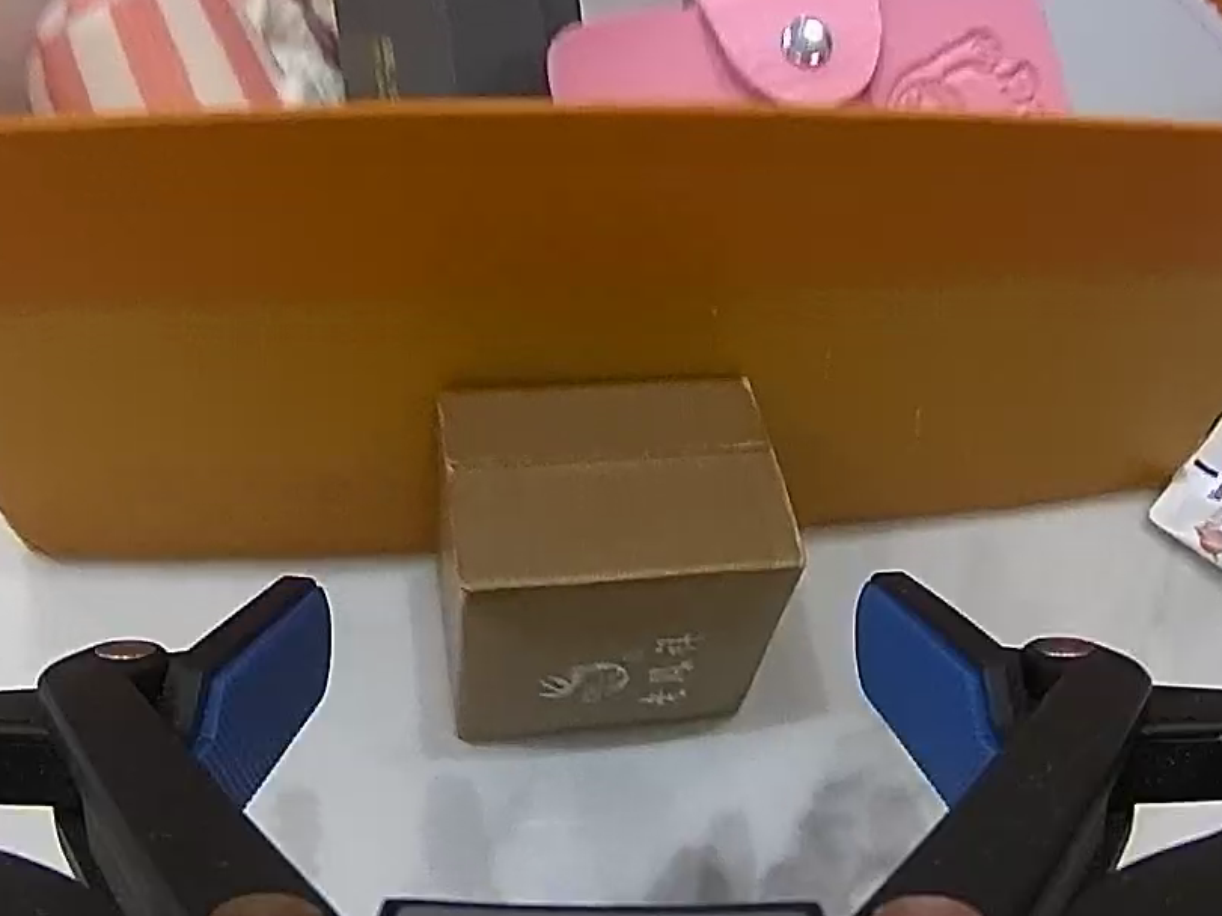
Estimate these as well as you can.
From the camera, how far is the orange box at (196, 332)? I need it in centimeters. 18.1 cm.
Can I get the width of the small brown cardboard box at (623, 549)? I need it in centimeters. 6.0 cm.
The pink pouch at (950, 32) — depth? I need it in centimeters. 21.1 cm.
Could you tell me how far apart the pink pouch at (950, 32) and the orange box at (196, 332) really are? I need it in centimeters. 15.2 cm.
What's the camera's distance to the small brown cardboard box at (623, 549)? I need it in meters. 0.181 m.
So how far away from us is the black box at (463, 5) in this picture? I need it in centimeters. 21.9 cm.
